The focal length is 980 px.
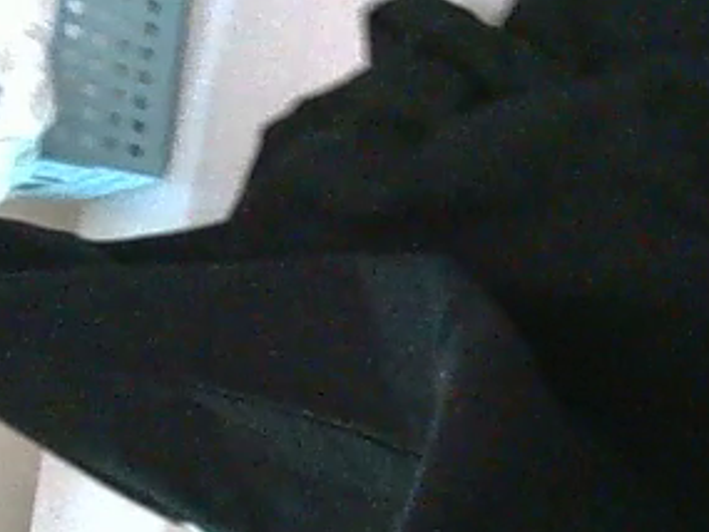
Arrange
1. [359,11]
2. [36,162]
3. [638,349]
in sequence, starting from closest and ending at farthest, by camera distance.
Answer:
1. [638,349]
2. [359,11]
3. [36,162]

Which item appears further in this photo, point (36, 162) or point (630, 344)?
point (36, 162)

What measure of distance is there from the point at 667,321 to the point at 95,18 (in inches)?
17.71

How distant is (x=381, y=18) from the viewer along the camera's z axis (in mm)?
374

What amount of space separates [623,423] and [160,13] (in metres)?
0.462

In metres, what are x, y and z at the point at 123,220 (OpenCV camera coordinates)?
(-0.160, -0.031, 0.684)

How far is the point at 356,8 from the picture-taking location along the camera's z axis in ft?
1.521

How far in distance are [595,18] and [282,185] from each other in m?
0.117

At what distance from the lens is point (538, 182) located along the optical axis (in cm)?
28.1

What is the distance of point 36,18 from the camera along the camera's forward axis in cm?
64.5

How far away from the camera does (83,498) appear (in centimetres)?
67.0

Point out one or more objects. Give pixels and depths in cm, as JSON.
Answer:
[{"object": "black cloth", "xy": [677, 426], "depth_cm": 23.9}]

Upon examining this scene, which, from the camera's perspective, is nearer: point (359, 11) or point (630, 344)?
point (630, 344)

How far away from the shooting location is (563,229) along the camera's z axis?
27.3 cm

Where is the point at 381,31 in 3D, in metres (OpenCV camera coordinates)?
(0.010, -0.085, 0.374)

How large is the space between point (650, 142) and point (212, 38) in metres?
0.390

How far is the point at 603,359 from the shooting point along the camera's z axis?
256 millimetres

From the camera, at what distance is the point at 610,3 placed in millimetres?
307
